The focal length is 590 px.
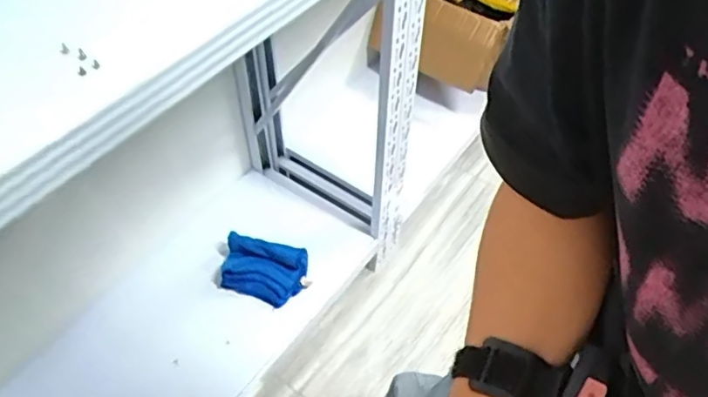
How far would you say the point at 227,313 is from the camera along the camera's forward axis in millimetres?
1251

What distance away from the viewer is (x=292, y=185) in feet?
5.16

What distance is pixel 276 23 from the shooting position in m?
0.69

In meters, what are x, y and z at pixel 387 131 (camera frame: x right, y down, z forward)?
(0.065, -0.129, 1.129)

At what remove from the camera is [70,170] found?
0.53 metres

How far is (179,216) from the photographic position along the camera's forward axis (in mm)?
1399

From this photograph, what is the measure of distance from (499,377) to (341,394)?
3.184 feet

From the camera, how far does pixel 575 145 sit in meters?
0.33

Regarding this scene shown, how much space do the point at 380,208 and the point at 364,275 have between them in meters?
0.24

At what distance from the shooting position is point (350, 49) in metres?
1.62

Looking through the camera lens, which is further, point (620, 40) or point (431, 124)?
point (431, 124)

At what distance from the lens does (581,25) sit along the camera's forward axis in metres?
0.28

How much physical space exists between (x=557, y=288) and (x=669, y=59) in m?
0.17

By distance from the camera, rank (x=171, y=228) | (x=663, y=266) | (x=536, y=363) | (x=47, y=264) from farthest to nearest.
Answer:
(x=171, y=228) > (x=47, y=264) > (x=536, y=363) > (x=663, y=266)

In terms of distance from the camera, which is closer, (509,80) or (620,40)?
(620,40)

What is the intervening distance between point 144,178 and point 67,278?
273mm

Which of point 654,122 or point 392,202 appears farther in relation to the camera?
point 392,202

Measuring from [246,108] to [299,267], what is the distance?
379mm

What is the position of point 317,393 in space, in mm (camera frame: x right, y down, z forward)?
(-79, 427, 1284)

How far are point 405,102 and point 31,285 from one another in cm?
84.1

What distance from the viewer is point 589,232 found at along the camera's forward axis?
0.38 meters

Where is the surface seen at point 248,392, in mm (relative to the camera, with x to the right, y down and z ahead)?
(-220, 406, 1226)

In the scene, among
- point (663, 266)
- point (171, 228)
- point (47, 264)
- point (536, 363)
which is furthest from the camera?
point (171, 228)
